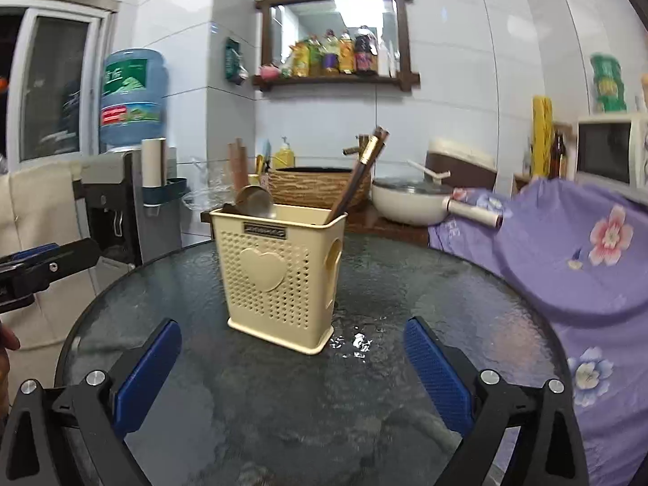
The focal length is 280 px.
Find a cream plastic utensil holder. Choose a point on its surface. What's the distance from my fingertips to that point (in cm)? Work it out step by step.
Where the fingertips would meet: at (293, 316), depth ≈ 12.9 cm
Cream plastic utensil holder: at (280, 266), depth ≈ 28.4 cm
Ahead = object depth − fingertip depth = 28.4 − 12.9 = 15.5 cm
Right of the fingertips ≈ -1.2 cm
Down from the fingertips ≈ -0.9 cm
Total distance = √(ahead² + right² + down²) = √(15.5² + (-1.2)² + (-0.9)²) = 15.6 cm
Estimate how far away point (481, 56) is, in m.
0.83
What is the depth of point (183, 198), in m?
0.97
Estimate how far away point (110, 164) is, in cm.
79.8
